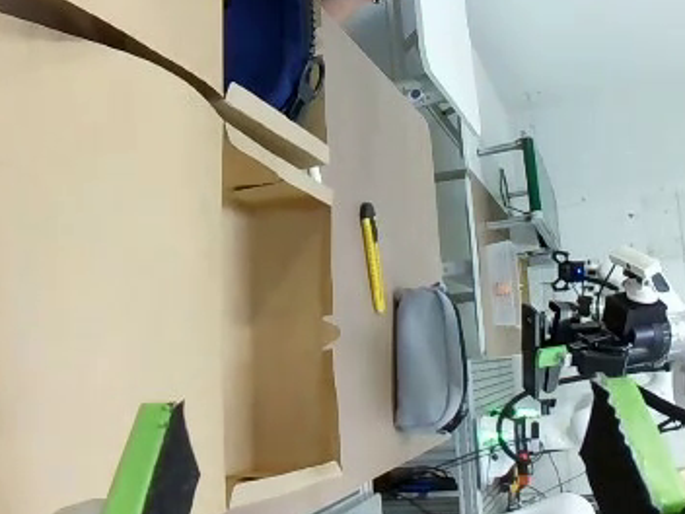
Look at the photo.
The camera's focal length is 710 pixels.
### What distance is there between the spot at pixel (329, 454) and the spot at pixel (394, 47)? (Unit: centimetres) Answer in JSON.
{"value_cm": 120}

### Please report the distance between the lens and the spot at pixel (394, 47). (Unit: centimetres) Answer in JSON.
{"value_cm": 157}

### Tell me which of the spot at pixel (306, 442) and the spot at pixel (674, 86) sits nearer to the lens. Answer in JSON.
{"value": "spot at pixel (306, 442)"}

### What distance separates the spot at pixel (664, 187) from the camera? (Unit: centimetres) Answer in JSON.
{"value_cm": 328}

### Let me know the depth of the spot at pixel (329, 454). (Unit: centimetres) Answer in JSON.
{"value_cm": 57}

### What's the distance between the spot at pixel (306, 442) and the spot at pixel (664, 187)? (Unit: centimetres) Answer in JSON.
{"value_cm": 319}

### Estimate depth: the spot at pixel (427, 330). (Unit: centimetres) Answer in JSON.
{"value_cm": 101}

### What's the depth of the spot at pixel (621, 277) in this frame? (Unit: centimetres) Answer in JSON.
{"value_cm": 88}

